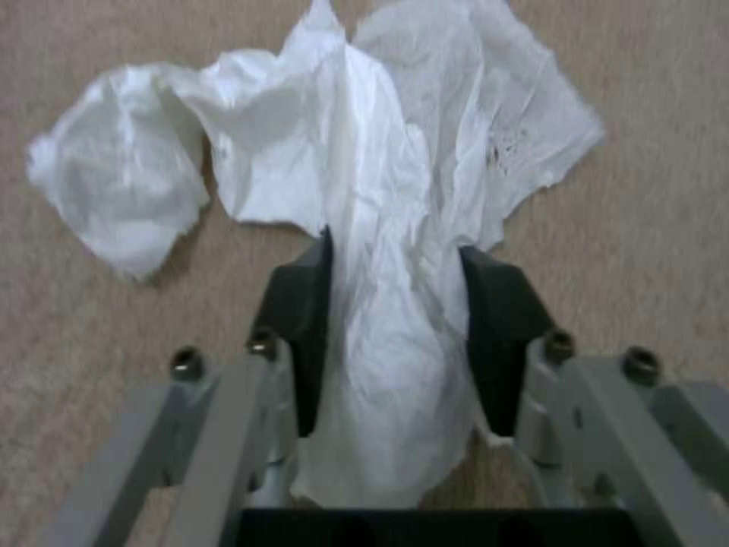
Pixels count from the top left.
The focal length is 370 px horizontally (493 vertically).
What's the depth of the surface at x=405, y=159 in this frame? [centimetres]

13 centimetres.

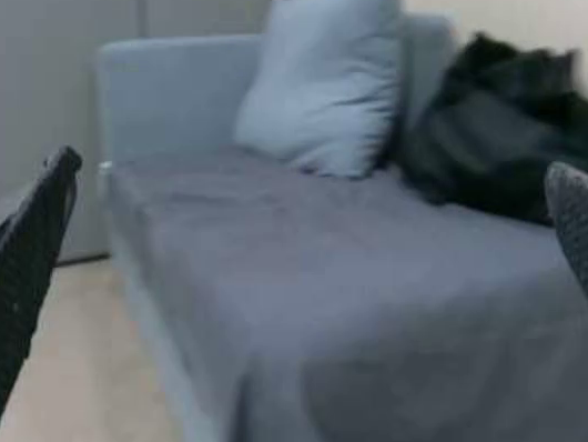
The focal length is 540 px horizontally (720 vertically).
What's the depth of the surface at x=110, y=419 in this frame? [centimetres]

96 centimetres.

